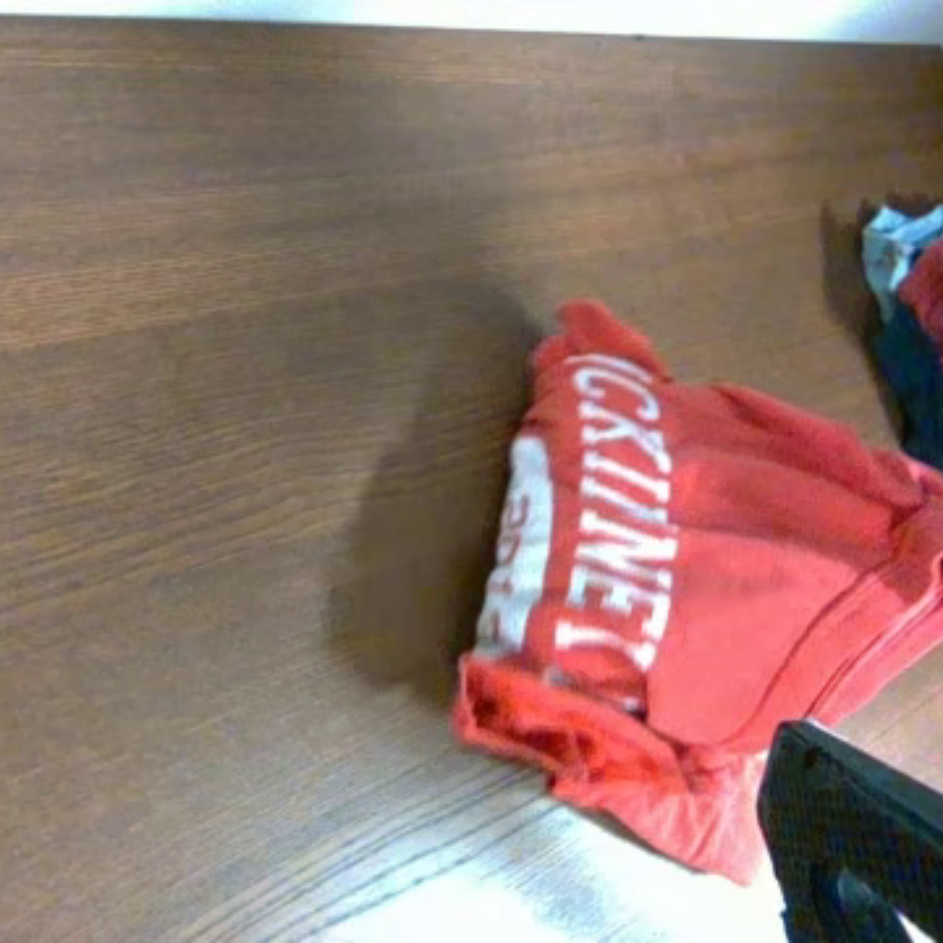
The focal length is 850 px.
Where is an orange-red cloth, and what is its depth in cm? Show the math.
Location: (734, 572)
Edge pixels: (599, 808), (797, 410)
Span in pixels = √((797 − 599)² + (808 − 410)²) = 445 px
Real span ≈ 21.4 cm
Depth = focal length × real span / span in pixels = 850 × 21.4 / 445 = 40.9 cm
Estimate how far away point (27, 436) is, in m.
0.333
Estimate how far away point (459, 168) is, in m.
0.471
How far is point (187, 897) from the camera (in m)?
0.326
